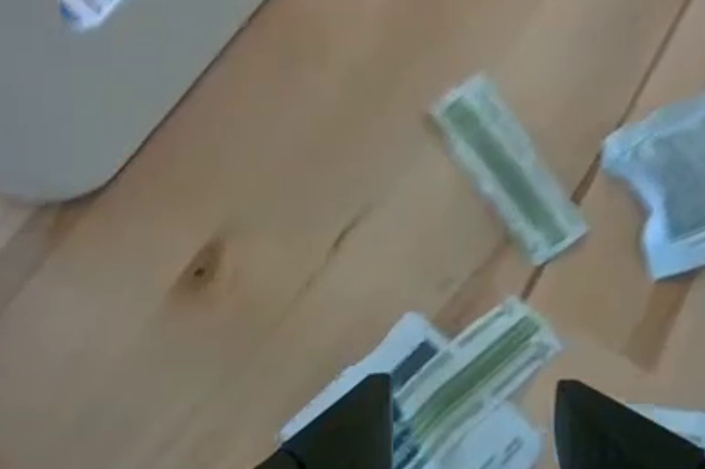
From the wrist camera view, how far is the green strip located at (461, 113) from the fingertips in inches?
approximately 4.2 inches

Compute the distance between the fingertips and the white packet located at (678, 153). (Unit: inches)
approximately 4.9 inches

